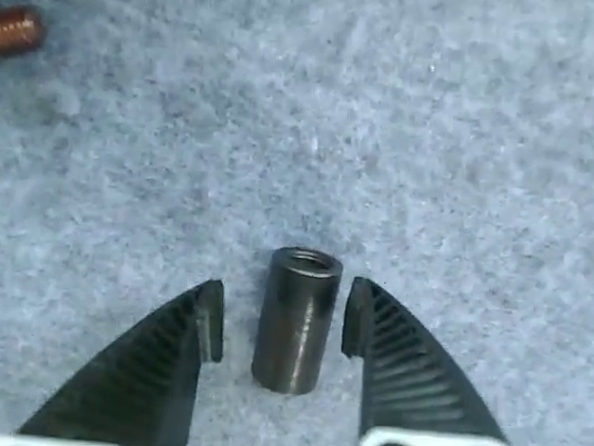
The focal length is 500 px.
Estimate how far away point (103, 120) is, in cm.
12.4
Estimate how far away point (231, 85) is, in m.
0.124
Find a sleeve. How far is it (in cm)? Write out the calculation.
Pixel: (297, 319)
Endpoints: (280, 391), (310, 249)
Size in pixels = √((310 - 280)² + (391 - 249)²) = 145 px
Physical size ≈ 3.6 cm
Depth = focal length × physical size / size in pixels = 500 × 3.6 / 145 = 12.4 cm
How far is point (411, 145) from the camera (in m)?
0.130
